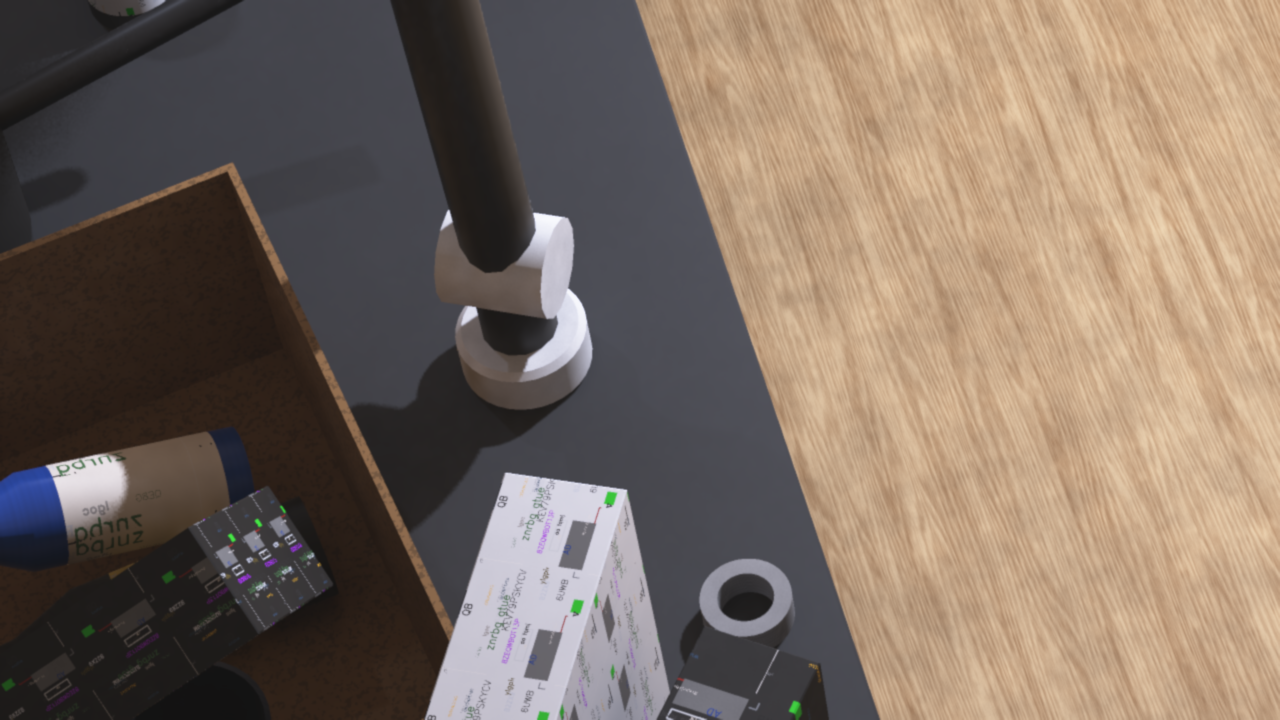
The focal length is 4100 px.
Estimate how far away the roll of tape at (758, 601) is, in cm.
233.1
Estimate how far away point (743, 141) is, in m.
3.314
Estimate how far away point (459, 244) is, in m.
2.317
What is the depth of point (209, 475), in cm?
230.3
